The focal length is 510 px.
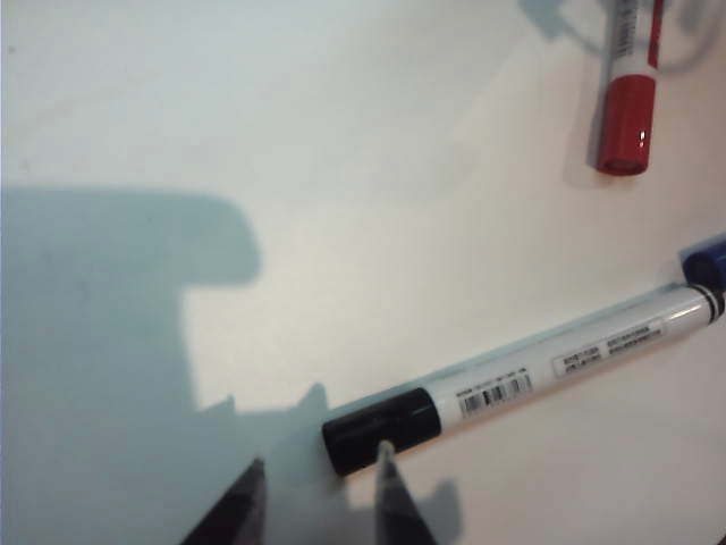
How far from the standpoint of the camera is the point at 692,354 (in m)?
0.189

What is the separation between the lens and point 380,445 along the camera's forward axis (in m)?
0.141

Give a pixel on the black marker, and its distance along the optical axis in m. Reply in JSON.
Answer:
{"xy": [515, 384], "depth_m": 0.152}

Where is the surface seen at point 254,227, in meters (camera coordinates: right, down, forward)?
(-0.034, -0.013, 0.149)

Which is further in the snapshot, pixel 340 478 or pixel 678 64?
pixel 678 64

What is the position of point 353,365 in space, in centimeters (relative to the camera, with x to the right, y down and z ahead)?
(-0.6, 2.7, 15.4)

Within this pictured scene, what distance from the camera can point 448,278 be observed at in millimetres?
165

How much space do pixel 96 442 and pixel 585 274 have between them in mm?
158

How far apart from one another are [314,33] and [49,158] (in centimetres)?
8.3

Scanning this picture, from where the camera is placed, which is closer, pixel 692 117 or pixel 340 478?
pixel 340 478

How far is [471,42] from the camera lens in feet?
0.570

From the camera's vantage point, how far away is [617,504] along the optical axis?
0.174 m

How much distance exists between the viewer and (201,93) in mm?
148

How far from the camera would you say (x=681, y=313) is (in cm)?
17.2

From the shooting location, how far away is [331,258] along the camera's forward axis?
155 mm

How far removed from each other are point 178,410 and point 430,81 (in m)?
0.126
